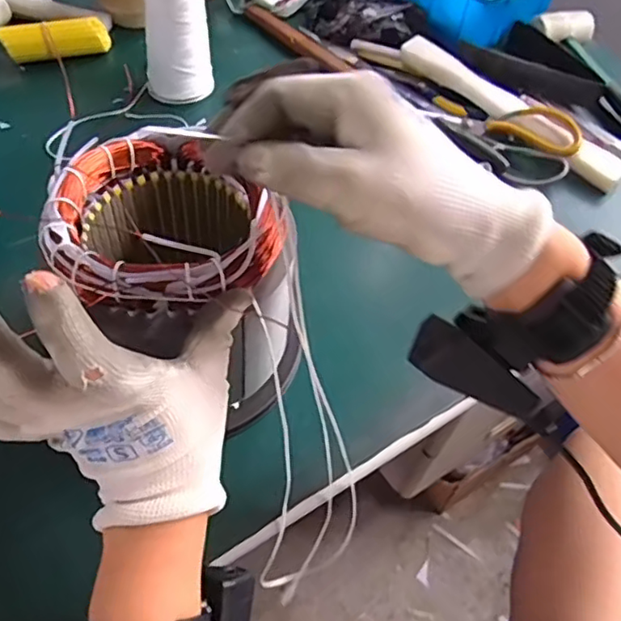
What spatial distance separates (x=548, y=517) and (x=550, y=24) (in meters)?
0.624

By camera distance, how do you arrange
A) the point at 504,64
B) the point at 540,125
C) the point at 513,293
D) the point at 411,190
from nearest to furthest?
the point at 411,190 → the point at 513,293 → the point at 540,125 → the point at 504,64

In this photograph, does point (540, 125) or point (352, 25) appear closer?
point (540, 125)

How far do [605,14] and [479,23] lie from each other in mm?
1262

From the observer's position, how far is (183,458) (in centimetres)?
27.9

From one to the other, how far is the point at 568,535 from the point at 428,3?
2.257 ft

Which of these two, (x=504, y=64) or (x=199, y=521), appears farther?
(x=504, y=64)

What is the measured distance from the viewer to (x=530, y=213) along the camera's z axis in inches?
10.21

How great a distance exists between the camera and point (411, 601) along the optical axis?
43.80 inches

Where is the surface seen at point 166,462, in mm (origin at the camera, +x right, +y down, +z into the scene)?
(-67, 70, 273)

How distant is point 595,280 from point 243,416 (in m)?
0.253

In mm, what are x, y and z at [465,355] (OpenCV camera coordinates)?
(78, 22, 302)

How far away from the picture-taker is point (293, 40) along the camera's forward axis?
0.778 meters

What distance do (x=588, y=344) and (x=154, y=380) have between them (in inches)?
7.80

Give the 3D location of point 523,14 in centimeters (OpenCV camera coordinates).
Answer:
(30.5, -42.5, 84.6)

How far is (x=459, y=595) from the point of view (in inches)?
44.65

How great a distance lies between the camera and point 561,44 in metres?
0.790

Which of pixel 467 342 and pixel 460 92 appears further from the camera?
pixel 460 92

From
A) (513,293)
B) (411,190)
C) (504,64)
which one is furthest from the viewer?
(504,64)

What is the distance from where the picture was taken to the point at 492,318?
0.306 meters

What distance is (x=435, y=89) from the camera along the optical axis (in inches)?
28.44

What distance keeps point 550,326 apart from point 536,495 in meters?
0.446

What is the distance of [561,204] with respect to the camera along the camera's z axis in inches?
26.05
